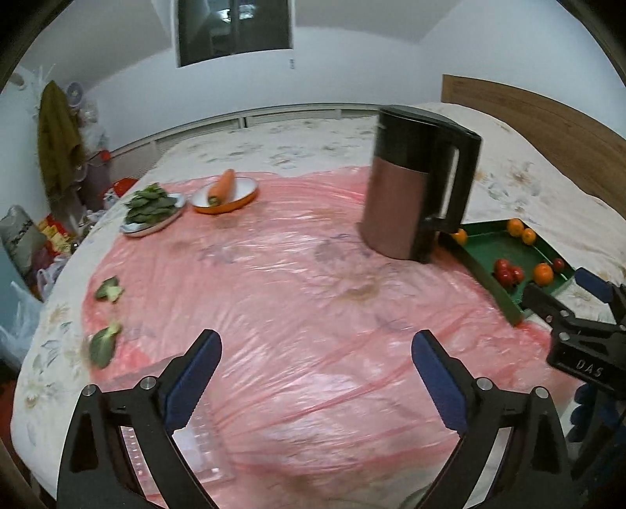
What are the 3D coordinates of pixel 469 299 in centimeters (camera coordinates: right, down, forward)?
(22.1, 5.0, 28.7)

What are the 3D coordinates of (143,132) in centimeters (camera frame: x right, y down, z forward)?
(-144.3, -111.0, 141.9)

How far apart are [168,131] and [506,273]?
2.238 m

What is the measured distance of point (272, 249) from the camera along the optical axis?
0.390 metres

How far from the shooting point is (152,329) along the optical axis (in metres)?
0.267

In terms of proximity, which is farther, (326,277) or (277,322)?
(326,277)

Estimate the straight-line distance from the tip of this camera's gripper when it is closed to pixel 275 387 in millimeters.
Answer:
127

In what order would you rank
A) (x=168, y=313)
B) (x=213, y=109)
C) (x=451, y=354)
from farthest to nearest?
(x=213, y=109)
(x=168, y=313)
(x=451, y=354)

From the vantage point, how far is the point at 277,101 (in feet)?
5.270

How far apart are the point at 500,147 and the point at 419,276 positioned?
810 millimetres

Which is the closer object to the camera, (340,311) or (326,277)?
(340,311)

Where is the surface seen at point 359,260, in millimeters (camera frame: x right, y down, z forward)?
(71, -6, 367)

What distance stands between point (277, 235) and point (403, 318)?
0.835 ft

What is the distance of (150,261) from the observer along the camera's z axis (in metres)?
0.362

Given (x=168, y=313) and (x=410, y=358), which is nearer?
(x=410, y=358)

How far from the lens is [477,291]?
0.297 meters

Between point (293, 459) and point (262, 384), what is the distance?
85mm

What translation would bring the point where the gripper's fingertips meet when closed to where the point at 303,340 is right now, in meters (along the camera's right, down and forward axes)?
(-0.011, 0.049, 0.128)

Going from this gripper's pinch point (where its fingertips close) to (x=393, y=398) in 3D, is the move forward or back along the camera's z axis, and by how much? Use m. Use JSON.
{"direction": "forward", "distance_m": 0.062}

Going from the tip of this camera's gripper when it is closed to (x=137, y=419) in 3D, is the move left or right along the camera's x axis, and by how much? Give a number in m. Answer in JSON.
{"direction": "left", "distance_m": 0.051}

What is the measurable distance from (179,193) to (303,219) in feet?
1.256

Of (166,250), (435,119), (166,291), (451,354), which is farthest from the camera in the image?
(166,250)

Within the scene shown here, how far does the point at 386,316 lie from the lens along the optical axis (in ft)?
0.918

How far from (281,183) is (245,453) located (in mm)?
557

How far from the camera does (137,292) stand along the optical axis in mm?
309

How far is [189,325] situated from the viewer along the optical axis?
0.277 metres

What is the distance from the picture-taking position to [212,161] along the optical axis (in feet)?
2.586
